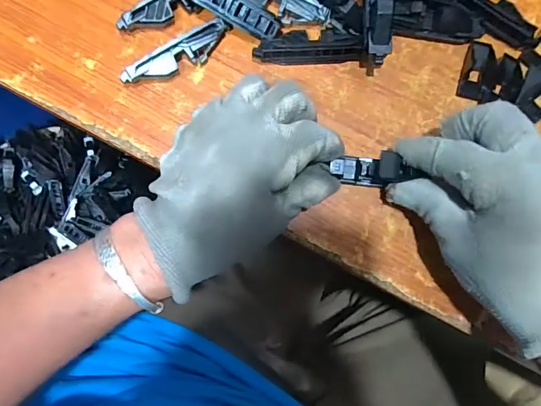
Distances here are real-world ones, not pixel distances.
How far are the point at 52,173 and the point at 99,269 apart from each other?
0.538 m

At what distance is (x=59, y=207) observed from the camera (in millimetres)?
680

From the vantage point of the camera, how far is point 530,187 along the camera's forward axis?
0.205m

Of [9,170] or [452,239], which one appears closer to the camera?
[452,239]

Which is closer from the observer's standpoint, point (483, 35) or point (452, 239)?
point (452, 239)

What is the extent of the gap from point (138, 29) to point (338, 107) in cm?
15.6

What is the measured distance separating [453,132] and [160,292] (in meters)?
0.202

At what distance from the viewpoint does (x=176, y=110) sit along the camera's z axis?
28.5 centimetres

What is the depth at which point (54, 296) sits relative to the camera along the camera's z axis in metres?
0.226

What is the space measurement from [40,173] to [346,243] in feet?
1.981

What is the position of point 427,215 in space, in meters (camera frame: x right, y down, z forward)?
(0.097, 0.008, 0.256)

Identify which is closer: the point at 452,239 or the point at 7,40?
the point at 452,239

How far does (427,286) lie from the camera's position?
284 mm

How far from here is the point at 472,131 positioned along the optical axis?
0.245 m

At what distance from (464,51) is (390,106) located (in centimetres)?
6.7

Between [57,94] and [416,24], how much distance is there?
259 millimetres

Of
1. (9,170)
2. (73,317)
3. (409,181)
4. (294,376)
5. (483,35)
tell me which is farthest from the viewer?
(9,170)

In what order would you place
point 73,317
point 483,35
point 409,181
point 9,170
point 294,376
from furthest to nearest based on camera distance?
point 9,170 > point 294,376 > point 483,35 > point 409,181 > point 73,317

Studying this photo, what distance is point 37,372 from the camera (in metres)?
0.226

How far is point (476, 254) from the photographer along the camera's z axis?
0.225 meters

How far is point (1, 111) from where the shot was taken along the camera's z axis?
2.280 ft

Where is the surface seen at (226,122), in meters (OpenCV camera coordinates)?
(-0.026, -0.046, 0.231)

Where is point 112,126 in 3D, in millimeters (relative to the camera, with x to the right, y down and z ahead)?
(-113, -55, 281)
